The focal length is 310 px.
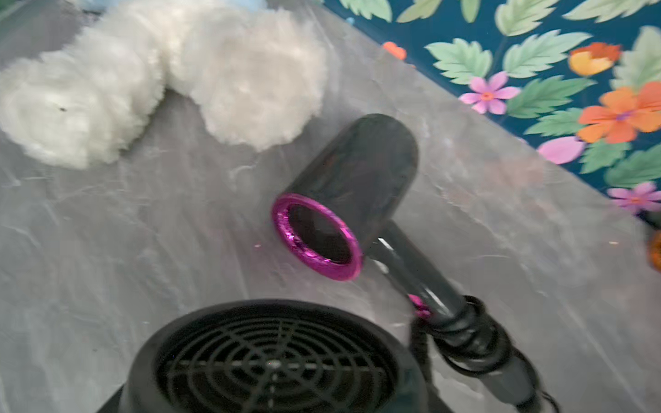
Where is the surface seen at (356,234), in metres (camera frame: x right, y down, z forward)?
(0.015, 0.017, 0.205)

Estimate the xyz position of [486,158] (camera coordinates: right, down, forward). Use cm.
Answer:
(18.3, -5.5, 41.0)

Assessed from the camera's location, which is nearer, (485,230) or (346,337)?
(346,337)

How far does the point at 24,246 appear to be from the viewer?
169 millimetres

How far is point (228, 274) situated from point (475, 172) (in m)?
0.307

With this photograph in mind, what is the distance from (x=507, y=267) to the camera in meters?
0.355

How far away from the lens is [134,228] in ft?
0.665

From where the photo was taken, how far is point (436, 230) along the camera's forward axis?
33.0 cm

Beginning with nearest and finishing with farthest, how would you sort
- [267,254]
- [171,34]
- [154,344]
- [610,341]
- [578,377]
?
[154,344] < [171,34] < [267,254] < [578,377] < [610,341]

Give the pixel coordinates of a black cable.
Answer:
(467, 341)

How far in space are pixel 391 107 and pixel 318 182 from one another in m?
0.203

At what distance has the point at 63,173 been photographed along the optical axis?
0.193 metres

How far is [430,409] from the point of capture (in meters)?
0.076

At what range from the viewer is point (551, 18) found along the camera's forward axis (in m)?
0.363

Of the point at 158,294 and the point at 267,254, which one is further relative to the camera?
the point at 267,254

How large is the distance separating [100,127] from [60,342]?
0.126 metres

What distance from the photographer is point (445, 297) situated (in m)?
0.254

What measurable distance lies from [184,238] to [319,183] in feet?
0.356

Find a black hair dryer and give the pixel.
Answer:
(274, 341)
